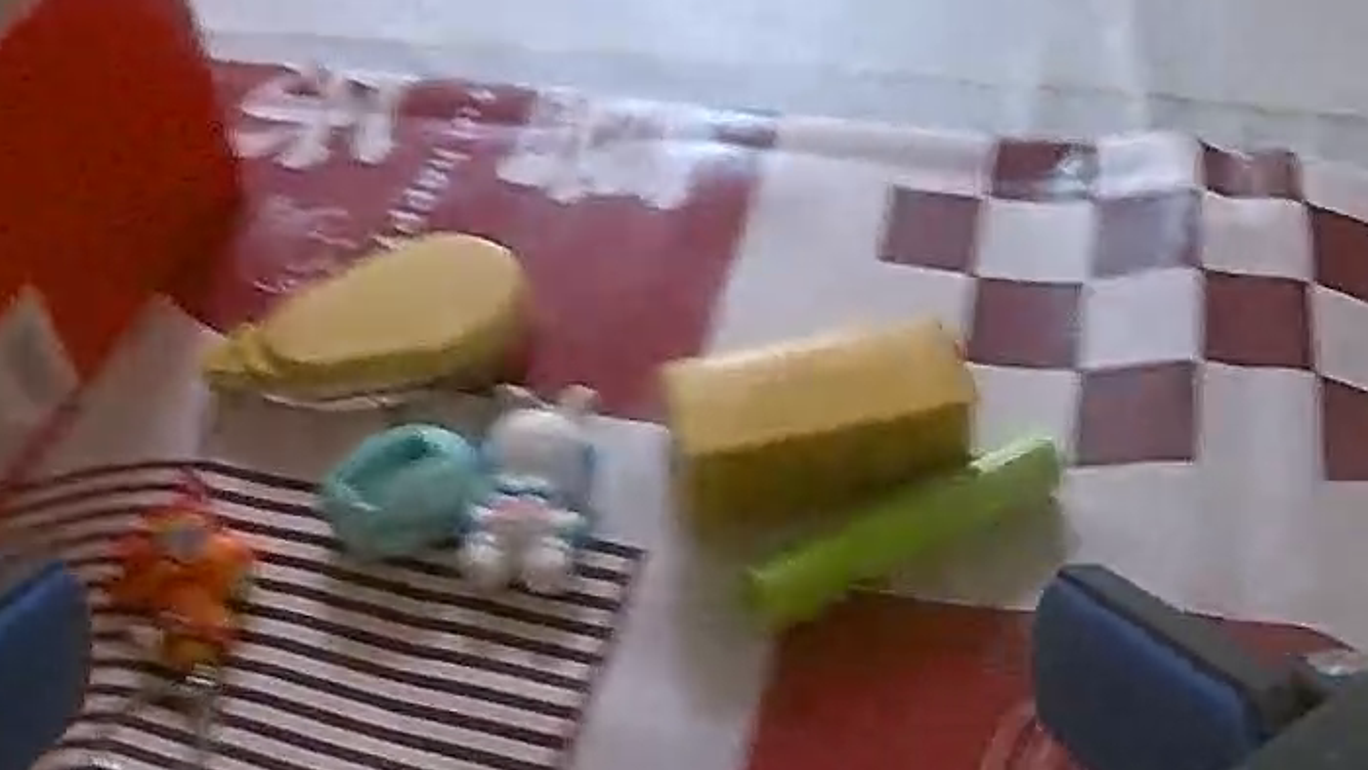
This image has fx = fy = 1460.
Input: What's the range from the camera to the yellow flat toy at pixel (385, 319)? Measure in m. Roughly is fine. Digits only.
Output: 0.39
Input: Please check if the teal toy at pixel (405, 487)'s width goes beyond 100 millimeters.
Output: nope
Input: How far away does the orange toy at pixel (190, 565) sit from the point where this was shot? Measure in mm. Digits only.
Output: 344
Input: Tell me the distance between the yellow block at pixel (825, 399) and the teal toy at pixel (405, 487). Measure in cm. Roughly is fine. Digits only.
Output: 10
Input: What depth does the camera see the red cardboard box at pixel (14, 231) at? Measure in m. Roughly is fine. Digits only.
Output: 0.37
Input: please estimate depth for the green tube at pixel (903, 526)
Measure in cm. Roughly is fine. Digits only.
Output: 32
